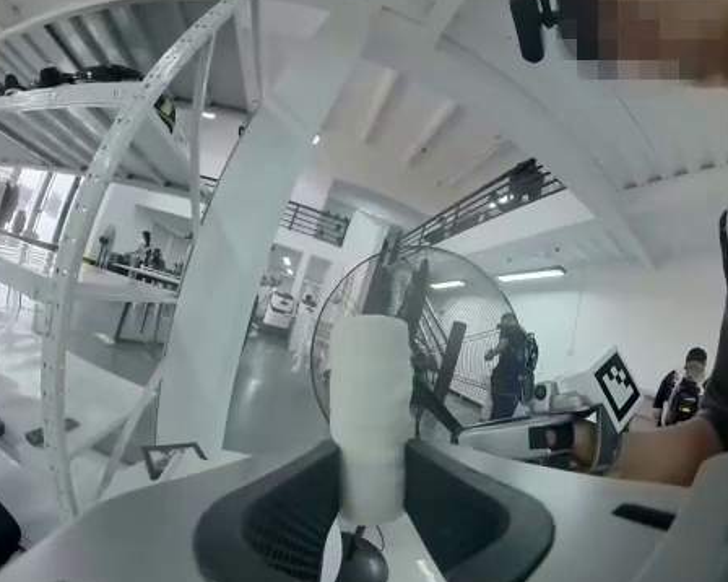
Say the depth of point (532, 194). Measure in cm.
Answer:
293 cm
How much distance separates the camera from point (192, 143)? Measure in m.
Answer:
0.60 m
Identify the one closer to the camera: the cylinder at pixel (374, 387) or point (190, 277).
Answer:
the cylinder at pixel (374, 387)
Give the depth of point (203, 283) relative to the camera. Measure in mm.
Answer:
753 mm
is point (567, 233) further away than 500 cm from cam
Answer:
nope
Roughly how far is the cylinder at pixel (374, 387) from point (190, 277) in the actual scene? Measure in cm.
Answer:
88 cm
